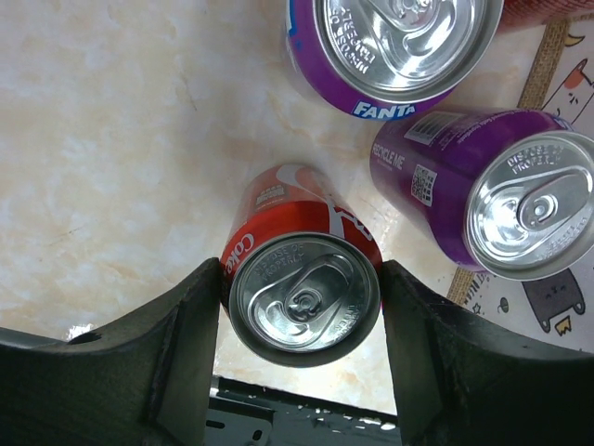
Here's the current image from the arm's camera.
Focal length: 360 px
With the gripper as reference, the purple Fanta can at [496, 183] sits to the right.
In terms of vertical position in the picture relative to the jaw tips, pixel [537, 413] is further down.
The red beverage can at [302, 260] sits 3 cm from the gripper's fingertips.
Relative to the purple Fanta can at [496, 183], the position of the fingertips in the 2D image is lower.
